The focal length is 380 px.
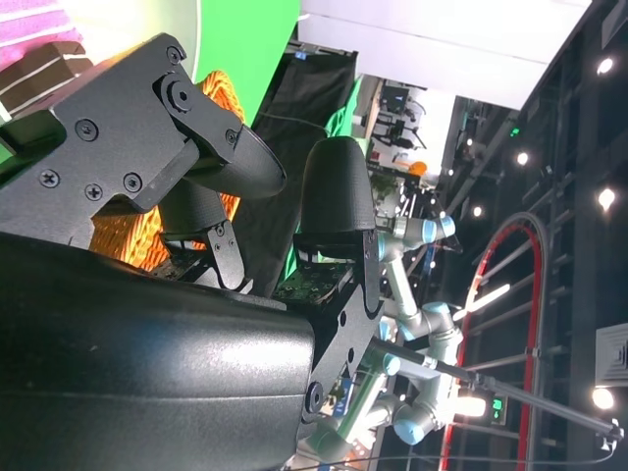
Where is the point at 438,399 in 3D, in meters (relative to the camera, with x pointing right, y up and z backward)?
(0.528, -0.734, -1.679)

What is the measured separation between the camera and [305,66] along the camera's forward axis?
1477 millimetres

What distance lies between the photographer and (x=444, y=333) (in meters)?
1.735

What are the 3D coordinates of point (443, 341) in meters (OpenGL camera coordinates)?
(0.566, -0.492, -1.737)

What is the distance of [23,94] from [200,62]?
1.112ft

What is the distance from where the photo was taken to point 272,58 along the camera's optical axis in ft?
2.992

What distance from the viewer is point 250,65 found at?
2.558ft

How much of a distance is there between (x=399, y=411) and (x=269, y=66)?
4.825 ft

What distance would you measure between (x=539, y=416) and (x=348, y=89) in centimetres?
340.2

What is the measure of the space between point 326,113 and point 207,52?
34.95 inches

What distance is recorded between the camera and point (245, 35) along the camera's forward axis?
2.339ft

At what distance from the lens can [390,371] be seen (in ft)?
4.753

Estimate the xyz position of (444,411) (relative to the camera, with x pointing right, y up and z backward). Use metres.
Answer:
(0.559, -0.788, -1.682)

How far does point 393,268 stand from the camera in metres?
1.521

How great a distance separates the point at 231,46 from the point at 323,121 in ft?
2.570

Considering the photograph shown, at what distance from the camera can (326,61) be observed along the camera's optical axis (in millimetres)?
1483

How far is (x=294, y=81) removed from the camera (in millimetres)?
1459
